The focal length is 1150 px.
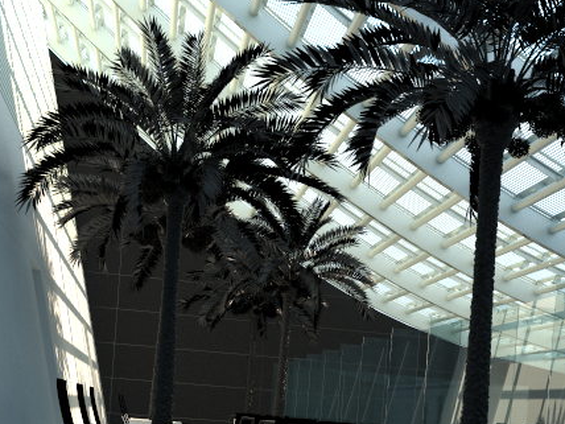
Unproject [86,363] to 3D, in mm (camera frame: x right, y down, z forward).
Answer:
(-5472, 4271, 33028)

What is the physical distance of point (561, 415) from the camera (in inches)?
467

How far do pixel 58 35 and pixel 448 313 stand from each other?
16157 mm

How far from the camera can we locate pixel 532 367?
46.1 feet

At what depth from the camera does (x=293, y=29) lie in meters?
23.8

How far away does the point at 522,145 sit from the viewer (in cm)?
1328

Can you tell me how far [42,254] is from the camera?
2281 cm

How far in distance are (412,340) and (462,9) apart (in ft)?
31.5

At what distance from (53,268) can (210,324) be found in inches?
642

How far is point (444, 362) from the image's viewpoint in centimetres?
1756

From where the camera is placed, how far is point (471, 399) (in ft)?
40.2

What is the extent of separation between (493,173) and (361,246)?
2408cm

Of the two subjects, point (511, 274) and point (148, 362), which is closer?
point (511, 274)

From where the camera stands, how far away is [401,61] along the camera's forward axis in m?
12.8

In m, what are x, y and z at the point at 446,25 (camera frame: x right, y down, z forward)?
(1.75, -1.94, 12.58)

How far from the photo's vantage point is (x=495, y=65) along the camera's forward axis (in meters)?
11.5

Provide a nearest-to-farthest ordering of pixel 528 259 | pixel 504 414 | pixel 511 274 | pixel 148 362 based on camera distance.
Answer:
pixel 504 414 < pixel 528 259 < pixel 511 274 < pixel 148 362

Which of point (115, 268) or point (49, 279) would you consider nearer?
point (49, 279)

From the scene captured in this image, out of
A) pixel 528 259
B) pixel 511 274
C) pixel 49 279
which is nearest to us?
pixel 49 279

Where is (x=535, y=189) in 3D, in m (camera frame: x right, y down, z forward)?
(5.11, -0.49, 23.40)

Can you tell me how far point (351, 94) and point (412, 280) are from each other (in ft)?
77.9

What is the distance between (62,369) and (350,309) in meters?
21.3

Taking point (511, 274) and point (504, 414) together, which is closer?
point (504, 414)
